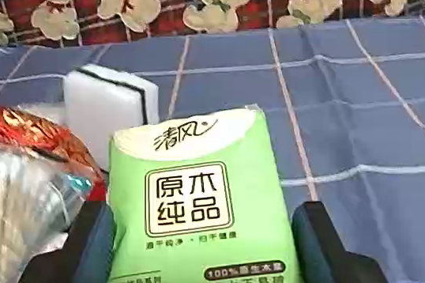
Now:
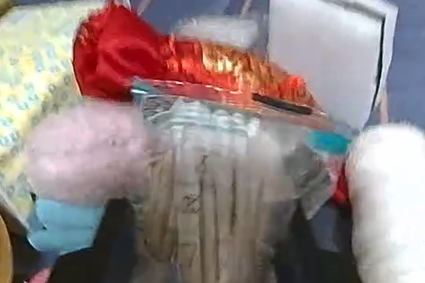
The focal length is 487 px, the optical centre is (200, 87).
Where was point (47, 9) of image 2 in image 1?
out of view
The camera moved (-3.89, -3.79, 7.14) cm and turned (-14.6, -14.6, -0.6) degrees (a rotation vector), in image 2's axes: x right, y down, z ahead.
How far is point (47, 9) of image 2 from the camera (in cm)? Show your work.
Match in image 1: out of view, so can't triangulate
Depth ≈ 27.1 cm
